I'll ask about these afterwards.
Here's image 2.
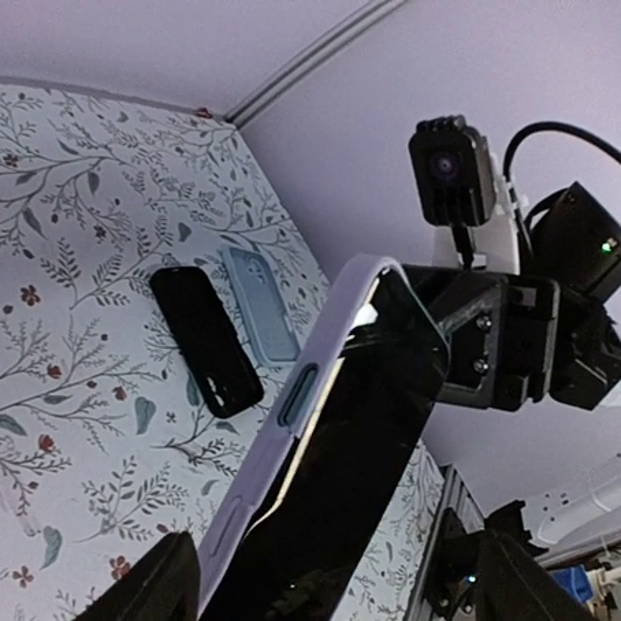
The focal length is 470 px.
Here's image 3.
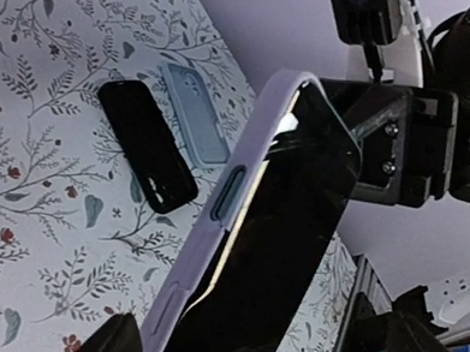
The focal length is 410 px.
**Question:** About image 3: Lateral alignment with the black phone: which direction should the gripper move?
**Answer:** left

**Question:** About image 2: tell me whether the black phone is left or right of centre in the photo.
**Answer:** left

